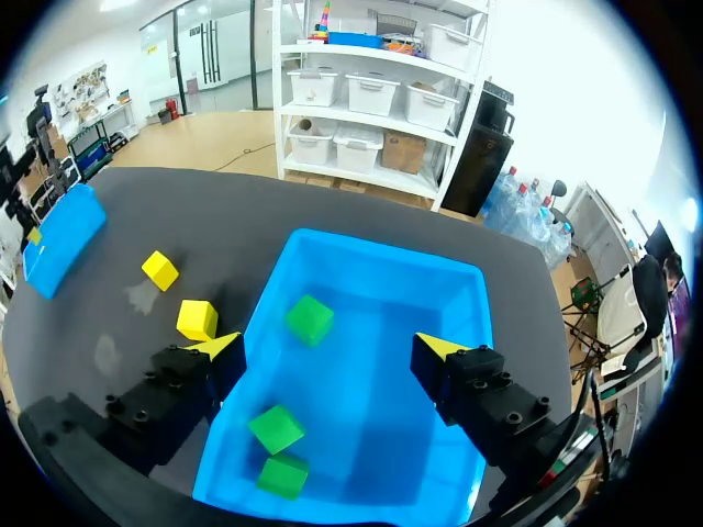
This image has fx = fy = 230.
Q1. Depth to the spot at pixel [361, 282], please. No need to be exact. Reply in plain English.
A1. The camera is separated from the spot at pixel [361, 282] by 21 cm.

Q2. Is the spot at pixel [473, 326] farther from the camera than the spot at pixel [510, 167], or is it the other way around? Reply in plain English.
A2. As for the spot at pixel [473, 326] and the spot at pixel [510, 167], the farther away is the spot at pixel [510, 167].

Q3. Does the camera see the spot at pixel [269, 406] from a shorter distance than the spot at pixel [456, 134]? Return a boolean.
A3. True

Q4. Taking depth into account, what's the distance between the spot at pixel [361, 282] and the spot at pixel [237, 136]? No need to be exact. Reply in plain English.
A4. The spot at pixel [237, 136] lies at a distance from the spot at pixel [361, 282] of about 245 cm.

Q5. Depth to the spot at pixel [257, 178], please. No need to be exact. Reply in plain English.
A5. In this image, the depth of the spot at pixel [257, 178] is roughly 36 cm.

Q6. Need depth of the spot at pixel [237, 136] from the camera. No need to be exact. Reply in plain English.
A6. Along the camera's viewing axis, the spot at pixel [237, 136] is 202 cm out.

